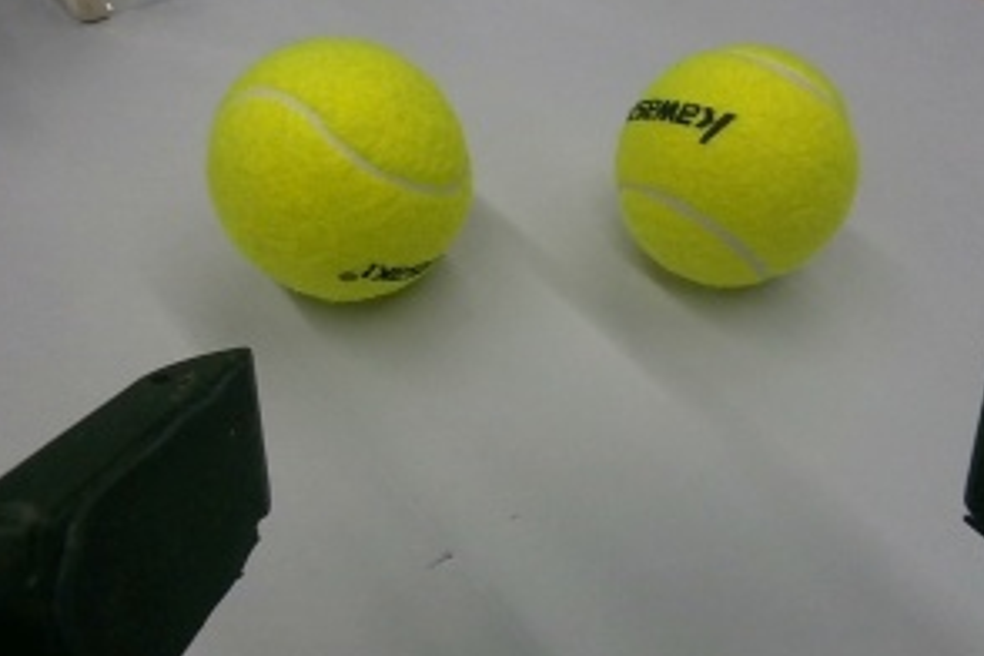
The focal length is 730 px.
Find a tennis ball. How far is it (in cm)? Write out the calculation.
Position in the image: (336, 162)
Endpoints: (339, 38), (339, 299)
Size in pixels = 299 - 38 = 261 px
Physical size ~ 6.2 cm
Distance from the camera = focal length * physical size / size in pixels = 730 * 6.2 / 261 = 17.3 cm
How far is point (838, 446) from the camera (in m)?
0.192
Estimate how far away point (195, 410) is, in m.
0.072
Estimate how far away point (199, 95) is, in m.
0.259
